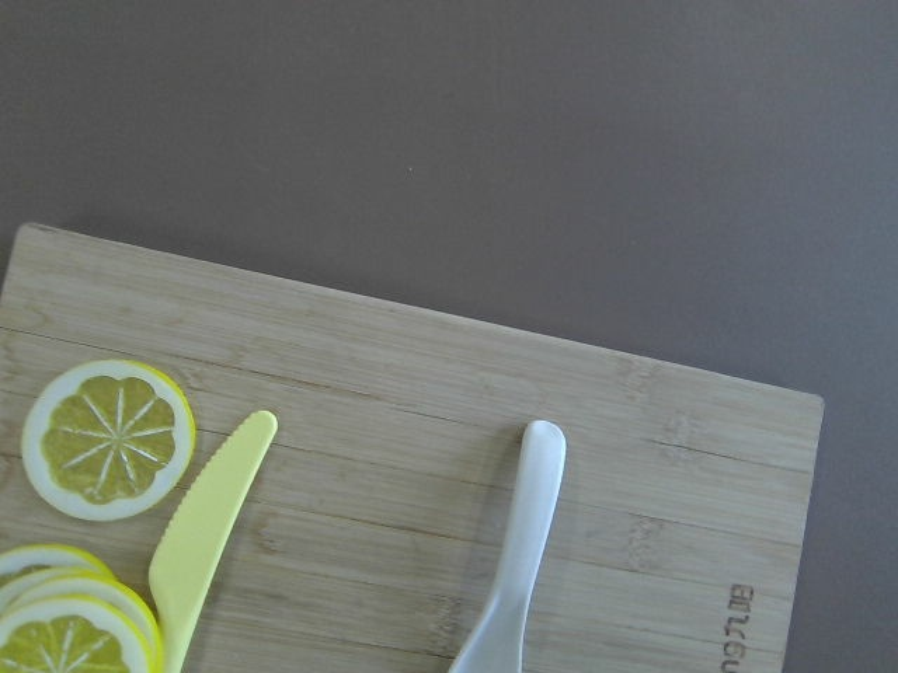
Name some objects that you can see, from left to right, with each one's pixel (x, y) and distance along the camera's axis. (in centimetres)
lemon slice: [23, 560], 23.1 cm
lemon slice: [79, 633], 22.1 cm
lemon slice: [105, 439], 23.8 cm
lemon slice: [111, 592], 22.6 cm
yellow plastic knife: [183, 567], 23.6 cm
wooden cutting board: [368, 537], 25.3 cm
white spoon: [496, 644], 24.5 cm

